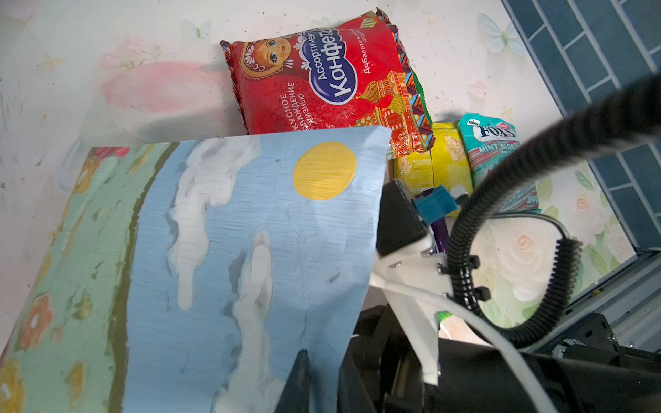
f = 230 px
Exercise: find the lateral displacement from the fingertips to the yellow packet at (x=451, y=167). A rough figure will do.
Approximately 0.19 m to the right.

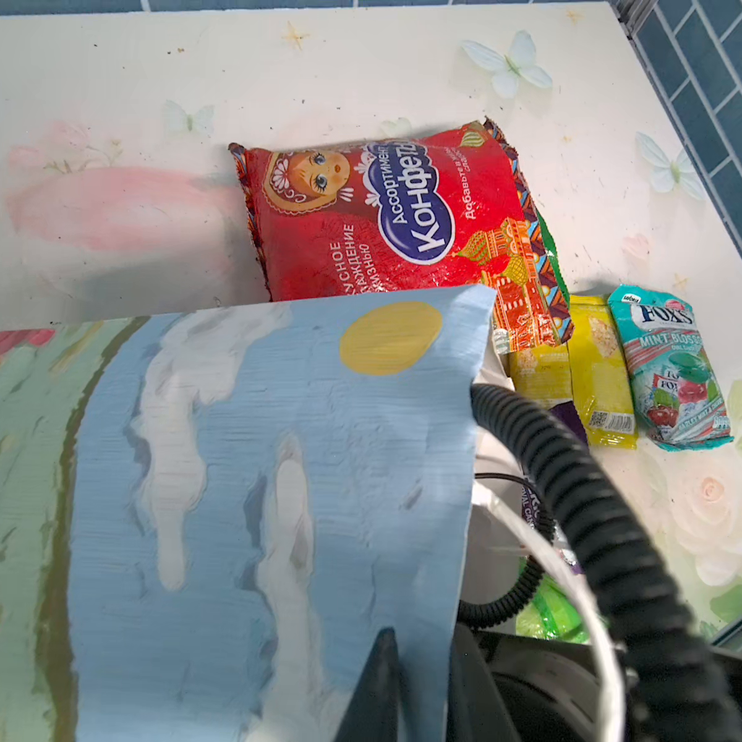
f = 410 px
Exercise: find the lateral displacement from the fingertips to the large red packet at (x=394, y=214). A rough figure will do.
Approximately 0.02 m to the left.

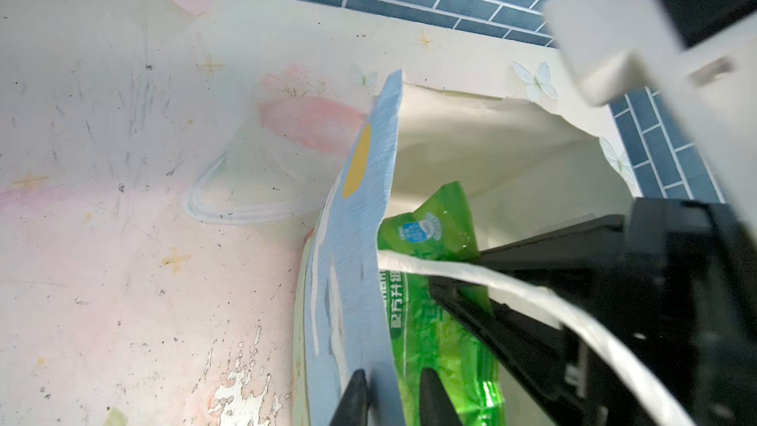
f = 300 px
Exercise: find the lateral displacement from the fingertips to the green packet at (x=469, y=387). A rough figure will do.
Approximately 0.03 m to the right.

